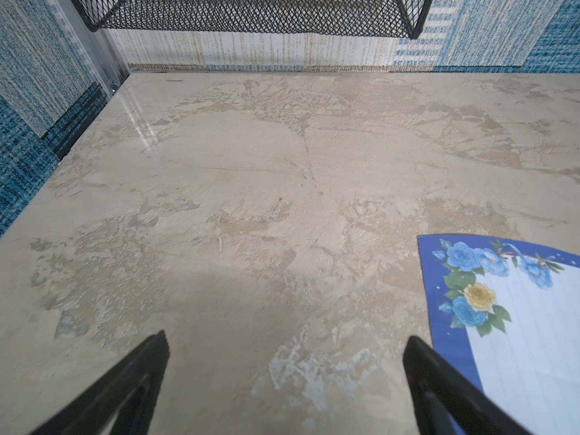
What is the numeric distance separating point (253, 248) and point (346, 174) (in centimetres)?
11.4

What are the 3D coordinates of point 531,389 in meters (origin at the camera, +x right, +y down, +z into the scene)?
(0.136, 0.090, 0.145)

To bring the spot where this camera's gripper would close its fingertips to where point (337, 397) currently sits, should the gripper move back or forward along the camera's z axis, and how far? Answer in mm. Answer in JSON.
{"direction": "forward", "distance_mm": 47}

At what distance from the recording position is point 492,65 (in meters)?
0.378

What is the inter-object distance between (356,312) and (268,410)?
0.076 meters

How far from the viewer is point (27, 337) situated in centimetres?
15.7

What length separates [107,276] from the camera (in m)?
0.180

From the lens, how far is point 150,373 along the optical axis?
8.6 centimetres

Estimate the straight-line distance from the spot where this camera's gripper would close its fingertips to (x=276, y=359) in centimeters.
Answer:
6.7

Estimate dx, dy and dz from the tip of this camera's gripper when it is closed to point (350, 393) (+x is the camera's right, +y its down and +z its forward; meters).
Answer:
(0.038, 0.046, 0.049)

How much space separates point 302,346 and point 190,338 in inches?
2.86

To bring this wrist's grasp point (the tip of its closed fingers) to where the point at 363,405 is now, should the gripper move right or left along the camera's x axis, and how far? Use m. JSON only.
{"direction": "right", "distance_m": 0.045}

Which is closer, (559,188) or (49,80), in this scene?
(559,188)

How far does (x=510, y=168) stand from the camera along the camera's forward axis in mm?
243

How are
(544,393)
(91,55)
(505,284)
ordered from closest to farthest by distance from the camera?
(544,393) < (505,284) < (91,55)

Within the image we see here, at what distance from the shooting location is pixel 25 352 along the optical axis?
0.500 feet

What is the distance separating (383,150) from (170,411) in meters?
0.264

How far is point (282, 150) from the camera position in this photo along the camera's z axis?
10.13 inches

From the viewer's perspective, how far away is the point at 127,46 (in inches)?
13.74

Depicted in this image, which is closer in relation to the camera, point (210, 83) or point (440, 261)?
point (440, 261)

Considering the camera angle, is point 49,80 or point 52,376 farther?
point 49,80

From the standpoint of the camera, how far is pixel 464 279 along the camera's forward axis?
178mm

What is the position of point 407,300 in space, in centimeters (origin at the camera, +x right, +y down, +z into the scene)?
(8.2, 5.4, 17.4)

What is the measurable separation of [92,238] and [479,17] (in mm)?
522

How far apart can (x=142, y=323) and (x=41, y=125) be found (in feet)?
0.969

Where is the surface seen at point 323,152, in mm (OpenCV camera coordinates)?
(34, -65, 256)

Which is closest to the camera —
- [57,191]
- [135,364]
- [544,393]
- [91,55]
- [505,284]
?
[135,364]
